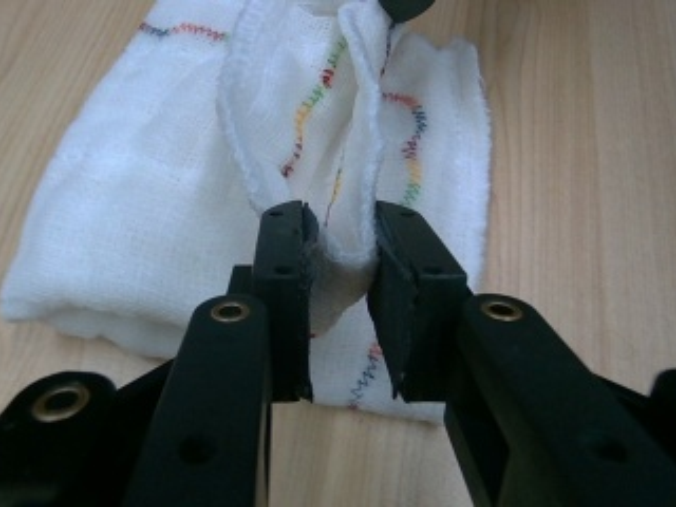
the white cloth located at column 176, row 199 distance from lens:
120 mm
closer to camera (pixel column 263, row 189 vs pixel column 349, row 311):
Pixel column 263, row 189
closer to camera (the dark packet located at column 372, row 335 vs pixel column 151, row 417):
Dark packet not found
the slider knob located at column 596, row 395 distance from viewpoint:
Not in view
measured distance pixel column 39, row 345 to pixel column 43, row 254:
41 mm
